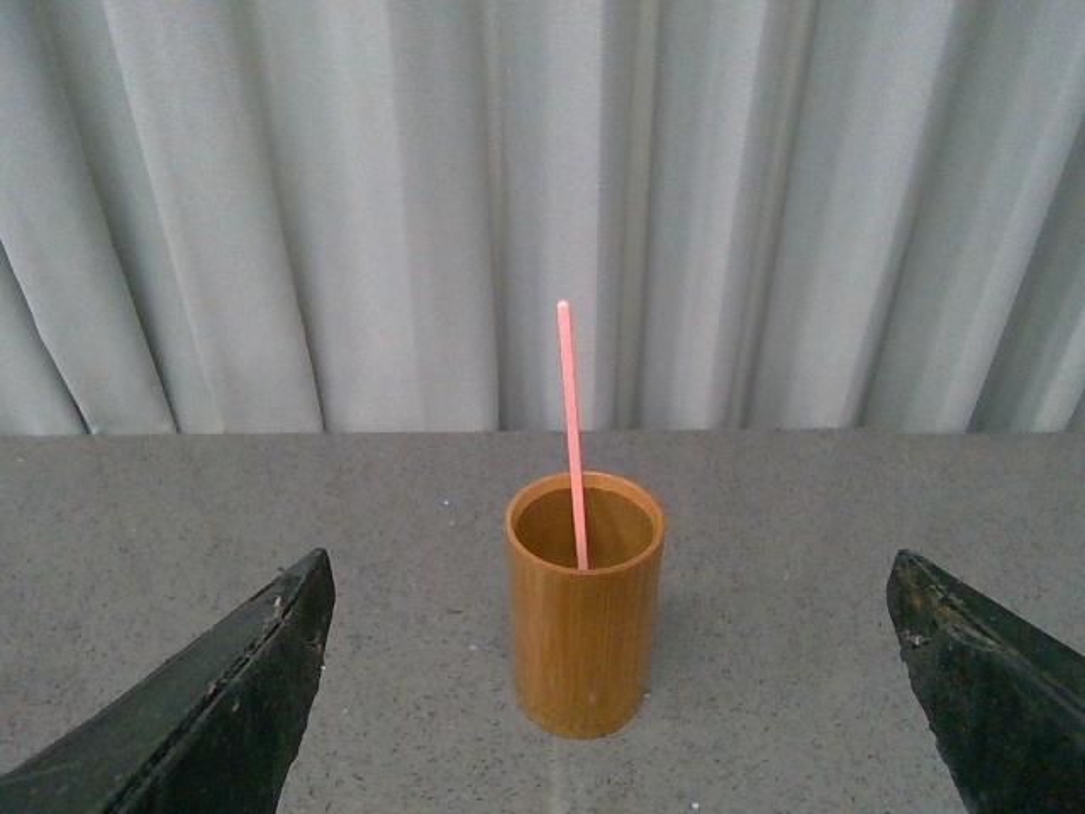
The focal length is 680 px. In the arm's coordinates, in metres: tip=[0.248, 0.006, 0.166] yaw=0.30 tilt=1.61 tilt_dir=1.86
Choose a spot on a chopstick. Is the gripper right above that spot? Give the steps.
Chopstick: at (572, 426)
Where the gripper would land: below the image
Gap right in the image ≈ 0.006 m
Gap up in the image ≈ 0.253 m
Image right, in the arm's axes = (cos(yaw), sin(yaw)) = (cos(0.30), sin(0.30)) = (0.955, 0.296)
Image up, in the arm's axes = (-sin(yaw), cos(yaw)) = (-0.296, 0.955)
Move = gap right × image right + gap up × image up = 0.006 × (0.955, 0.296) + 0.253 × (-0.296, 0.955) = (-0.069, 0.243) m
New position = tip + move = (0.248, 0.006) + (-0.069, 0.243) = (0.179, 0.249) m
Length of the move = √((-0.069)² + 0.243²) = 0.253 m
Lined up (within 0.02 m)? 0.253 ≥ 0.02, so no
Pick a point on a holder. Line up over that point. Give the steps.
Holder: at (585, 601)
Where the gripper would land: below the image
Gap right in the image ≈ 0.009 m
Gap up in the image ≈ 0.170 m
Image right, in the arm's axes = (cos(yaw), sin(yaw)) = (cos(0.30), sin(0.30)) = (0.955, 0.296)
Image up, in the arm's axes = (-sin(yaw), cos(yaw)) = (-0.296, 0.955)
Move = gap right × image right + gap up × image up = 0.009 × (0.955, 0.296) + 0.170 × (-0.296, 0.955) = (-0.042, 0.165) m
New position = tip + move = (0.248, 0.006) + (-0.042, 0.165) = (0.206, 0.171) m
Length of the move = √((-0.042)² + 0.165²) = 0.170 m
Already lined up (within 0.02 m)? 0.170 ≥ 0.02, so no
